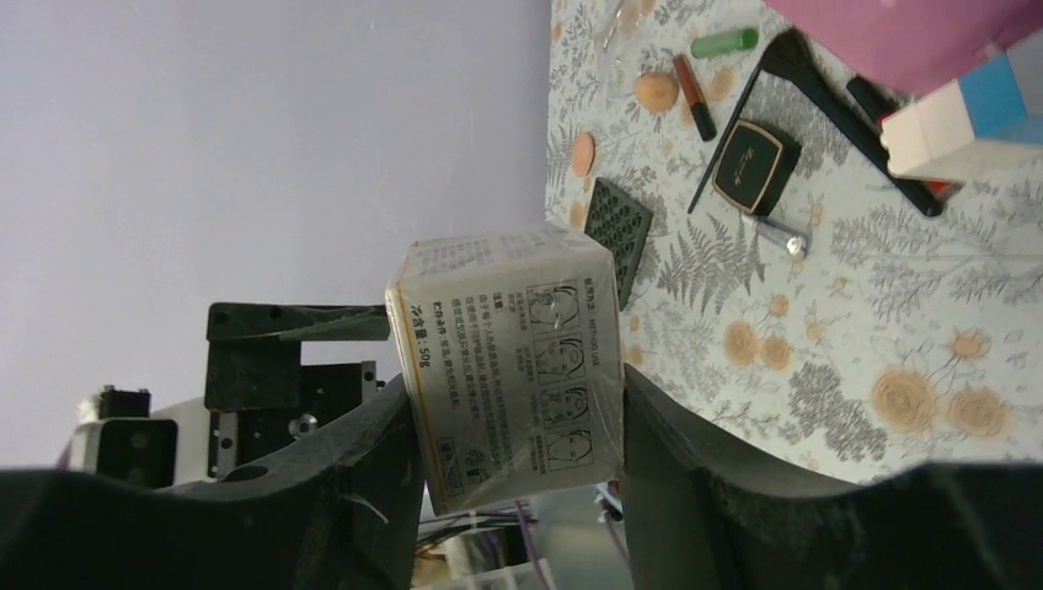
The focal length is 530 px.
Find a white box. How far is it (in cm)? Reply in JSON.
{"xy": [501, 298], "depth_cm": 10.8}
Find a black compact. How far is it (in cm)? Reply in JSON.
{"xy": [761, 150], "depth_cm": 41.9}
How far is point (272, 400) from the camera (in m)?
0.309
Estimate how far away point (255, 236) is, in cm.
78.7
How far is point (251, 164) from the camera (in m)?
0.773
